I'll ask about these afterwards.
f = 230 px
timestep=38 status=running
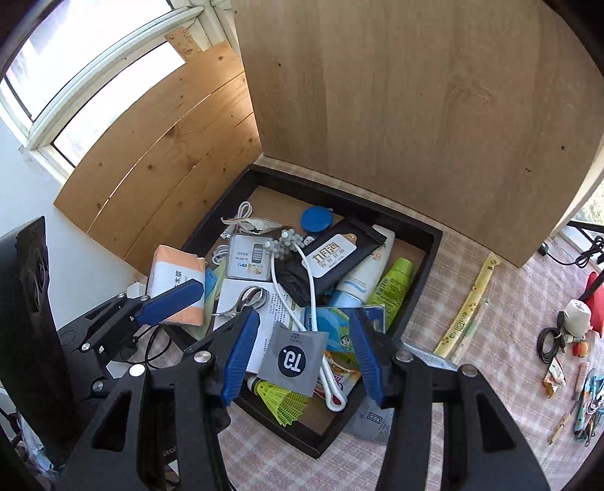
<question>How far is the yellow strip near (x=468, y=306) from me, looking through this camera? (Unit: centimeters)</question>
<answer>I'd estimate 25.2 cm.</answer>
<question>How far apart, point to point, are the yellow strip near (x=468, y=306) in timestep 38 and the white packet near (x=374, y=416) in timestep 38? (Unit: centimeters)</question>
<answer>Just about 19.0 cm.</answer>
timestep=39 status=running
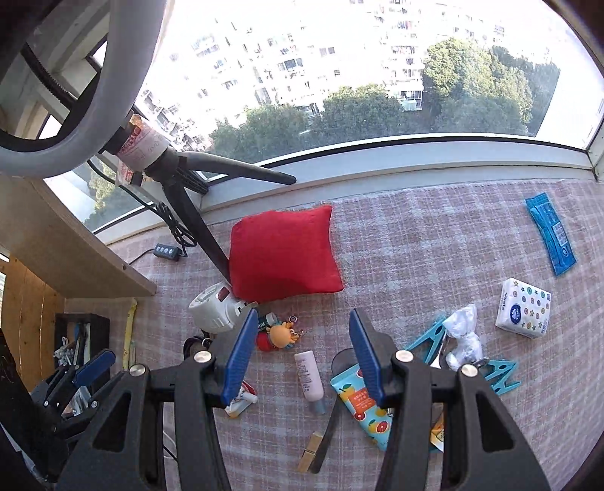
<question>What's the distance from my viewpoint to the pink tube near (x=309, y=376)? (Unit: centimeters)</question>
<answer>The pink tube near (x=309, y=376) sits about 21.7 cm away.</answer>
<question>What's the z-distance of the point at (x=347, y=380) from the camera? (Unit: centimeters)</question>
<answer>Approximately 19.9 cm.</answer>
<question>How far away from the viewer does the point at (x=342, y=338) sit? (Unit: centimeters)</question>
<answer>I'd say 22.7 cm.</answer>
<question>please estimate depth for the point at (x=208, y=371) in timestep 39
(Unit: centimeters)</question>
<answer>It's roughly 6.8 cm from the lens.</answer>
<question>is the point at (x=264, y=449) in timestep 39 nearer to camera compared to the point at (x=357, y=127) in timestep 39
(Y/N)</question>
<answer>Y</answer>
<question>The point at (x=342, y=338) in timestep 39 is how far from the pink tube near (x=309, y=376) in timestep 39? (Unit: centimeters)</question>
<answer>Straight line: 5.3 cm.</answer>
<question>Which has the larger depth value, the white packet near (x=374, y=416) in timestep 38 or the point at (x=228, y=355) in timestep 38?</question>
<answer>Farther: the white packet near (x=374, y=416) in timestep 38</answer>
